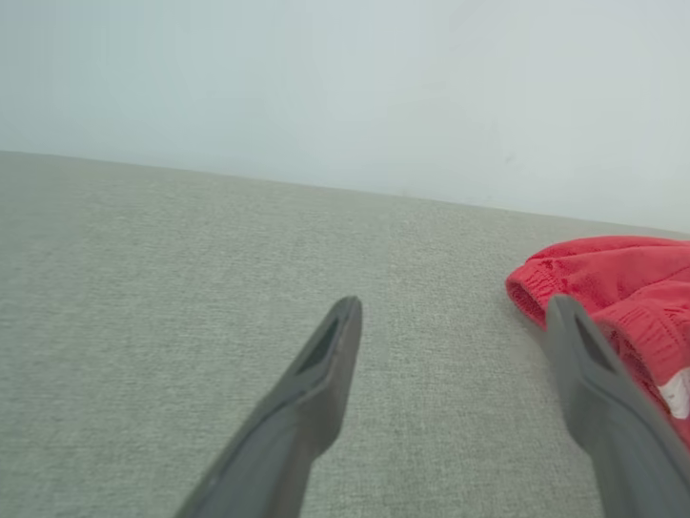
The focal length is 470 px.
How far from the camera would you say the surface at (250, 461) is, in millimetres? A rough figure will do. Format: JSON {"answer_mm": 70}
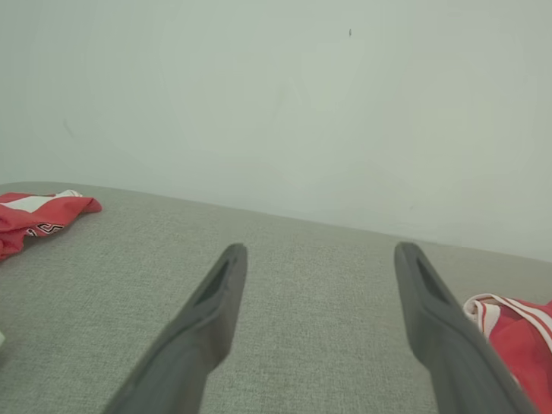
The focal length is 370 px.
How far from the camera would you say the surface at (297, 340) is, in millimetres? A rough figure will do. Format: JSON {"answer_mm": 265}
